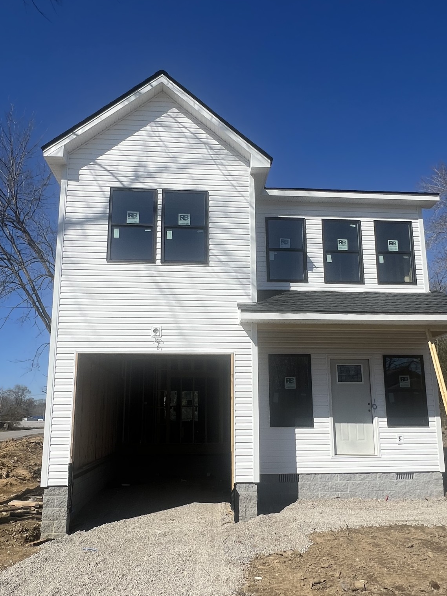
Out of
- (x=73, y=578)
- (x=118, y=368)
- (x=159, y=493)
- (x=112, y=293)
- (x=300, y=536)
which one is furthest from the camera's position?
(x=118, y=368)

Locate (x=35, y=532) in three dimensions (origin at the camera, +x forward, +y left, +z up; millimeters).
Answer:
(6682, 2996, -3741)

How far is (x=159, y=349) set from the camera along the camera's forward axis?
24.4 ft

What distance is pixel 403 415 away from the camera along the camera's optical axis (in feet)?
27.9

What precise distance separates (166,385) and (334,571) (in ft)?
28.6

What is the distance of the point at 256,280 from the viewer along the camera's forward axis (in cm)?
867

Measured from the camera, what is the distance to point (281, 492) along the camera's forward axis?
313 inches

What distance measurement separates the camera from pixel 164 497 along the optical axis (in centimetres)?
877

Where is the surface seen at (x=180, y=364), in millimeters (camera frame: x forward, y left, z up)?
(13053, 1296, -2027)

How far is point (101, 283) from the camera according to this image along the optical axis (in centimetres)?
768

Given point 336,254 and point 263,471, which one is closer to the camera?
point 263,471

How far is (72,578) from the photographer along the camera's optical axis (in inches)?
193

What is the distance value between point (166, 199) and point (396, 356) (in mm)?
5572

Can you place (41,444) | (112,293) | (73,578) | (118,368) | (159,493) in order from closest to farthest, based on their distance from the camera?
(73,578) < (112,293) < (159,493) < (118,368) < (41,444)

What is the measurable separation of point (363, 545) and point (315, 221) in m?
6.50

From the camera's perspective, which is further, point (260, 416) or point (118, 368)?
point (118, 368)

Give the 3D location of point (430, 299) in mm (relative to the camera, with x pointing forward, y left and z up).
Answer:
(8802, -4239, -38)

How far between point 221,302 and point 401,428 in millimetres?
4472

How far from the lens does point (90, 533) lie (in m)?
6.50

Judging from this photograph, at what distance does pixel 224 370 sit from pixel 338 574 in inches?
326

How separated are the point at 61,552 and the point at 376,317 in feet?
20.4

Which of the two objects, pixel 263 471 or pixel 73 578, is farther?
pixel 263 471

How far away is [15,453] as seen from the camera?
1392 cm
